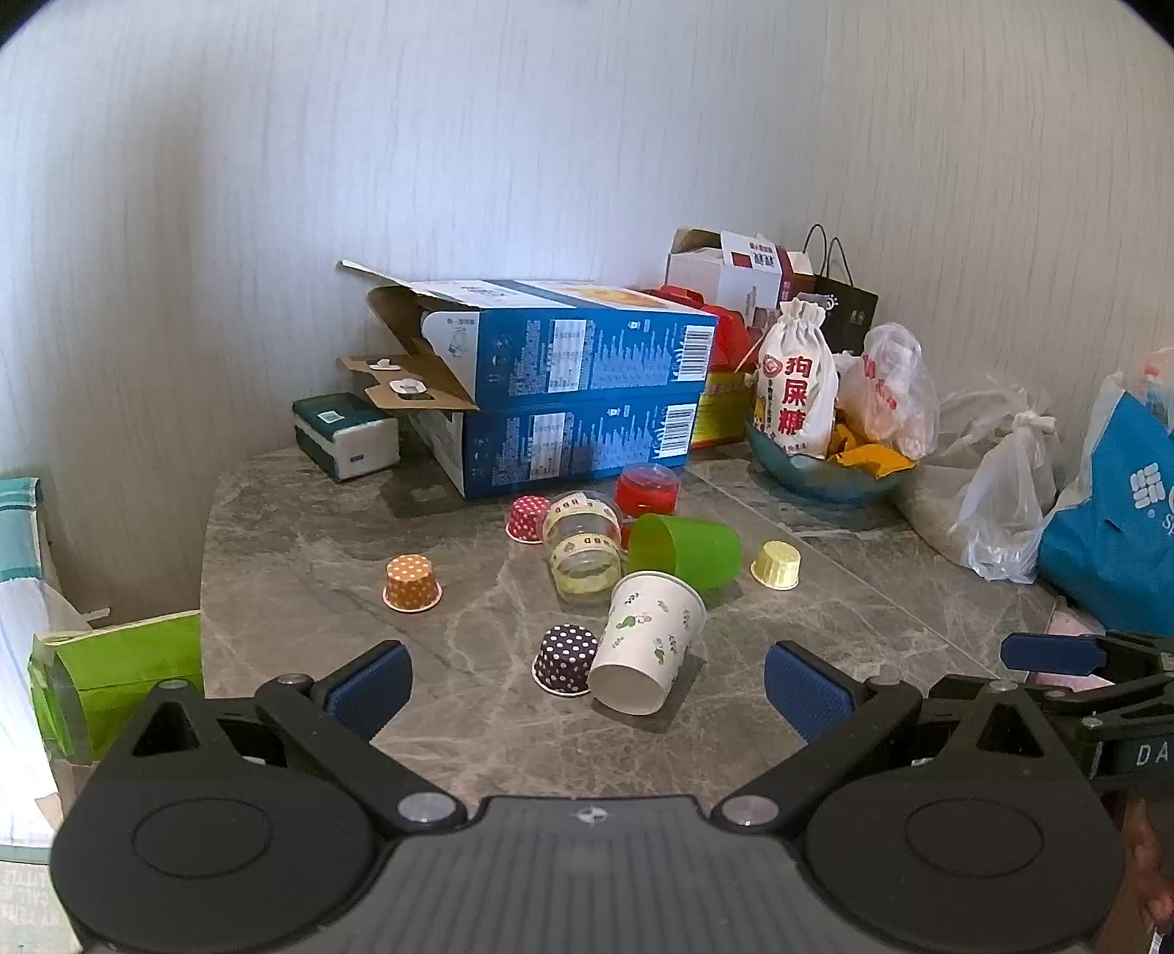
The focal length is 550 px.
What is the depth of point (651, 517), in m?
0.465
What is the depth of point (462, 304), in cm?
49.6
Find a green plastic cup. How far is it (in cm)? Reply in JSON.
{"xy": [695, 551], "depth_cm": 45.1}
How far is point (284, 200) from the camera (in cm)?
52.7
